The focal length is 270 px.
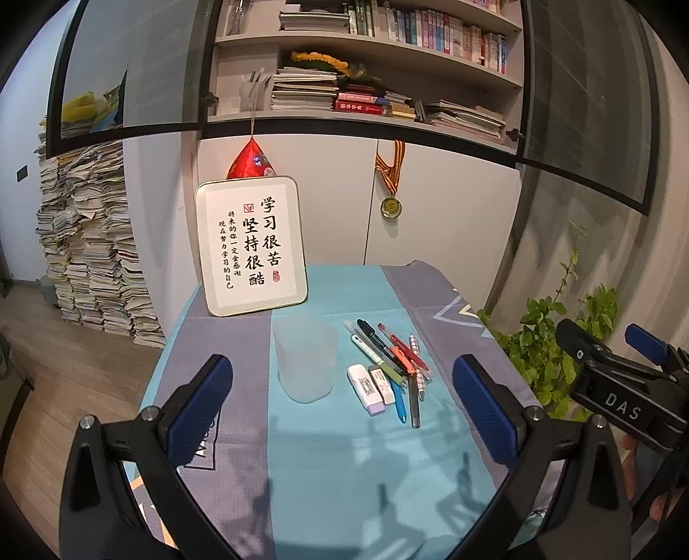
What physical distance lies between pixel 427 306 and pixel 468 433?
289mm

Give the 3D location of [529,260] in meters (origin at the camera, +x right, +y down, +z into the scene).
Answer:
(0.708, -0.079, 0.839)

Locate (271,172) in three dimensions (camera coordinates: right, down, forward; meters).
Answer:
(-0.189, -0.276, 0.613)

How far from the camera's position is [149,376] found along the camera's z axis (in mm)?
830

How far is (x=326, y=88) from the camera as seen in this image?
2.016 ft

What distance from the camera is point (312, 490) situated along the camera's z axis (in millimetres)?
210

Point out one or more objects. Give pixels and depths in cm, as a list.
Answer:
- cup (307, 360): 27.1 cm
- sign (252, 246): 44.9 cm
- counter (327, 465): 23.9 cm
- pens (394, 358): 37.5 cm

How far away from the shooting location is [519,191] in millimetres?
756

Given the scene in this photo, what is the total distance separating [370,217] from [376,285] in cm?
28.0

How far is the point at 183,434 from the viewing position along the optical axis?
0.205ft

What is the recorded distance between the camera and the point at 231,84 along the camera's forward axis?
58.9 centimetres

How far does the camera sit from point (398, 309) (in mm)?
508

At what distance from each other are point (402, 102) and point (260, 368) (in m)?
0.908

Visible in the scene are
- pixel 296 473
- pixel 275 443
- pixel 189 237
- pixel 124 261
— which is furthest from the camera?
pixel 124 261

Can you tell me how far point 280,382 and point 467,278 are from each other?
32.09 inches

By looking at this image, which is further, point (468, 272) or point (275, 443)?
point (468, 272)

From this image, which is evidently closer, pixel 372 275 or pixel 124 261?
pixel 372 275

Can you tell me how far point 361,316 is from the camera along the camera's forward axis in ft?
1.580
